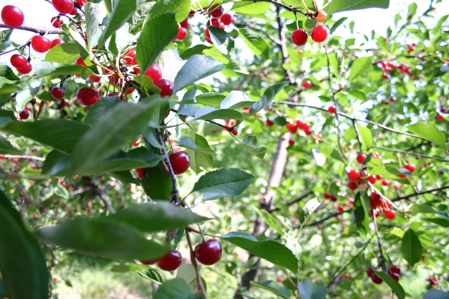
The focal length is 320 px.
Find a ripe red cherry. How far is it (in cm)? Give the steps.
Location: (208, 252)
Edges: (196, 258), (221, 245)
Size in pixels = √((221 - 196)² + (258 - 245)²) = 28 px
Real size ≈ 2.2 cm
Distance from the camera = focal length · real size / size in pixels = 320 · 2.2 / 28 = 25.1 cm
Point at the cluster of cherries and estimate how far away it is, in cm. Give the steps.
Location: (200, 252)
Edges: (142, 263), (220, 249)
Size in pixels = √((220 - 142)² + (263 - 249)²) = 79 px
Real size ≈ 6.2 cm
Distance from the camera = focal length · real size / size in pixels = 320 · 6.2 / 79 = 25.1 cm
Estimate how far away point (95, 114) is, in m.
0.24
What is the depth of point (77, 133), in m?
0.19
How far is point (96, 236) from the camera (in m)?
0.14
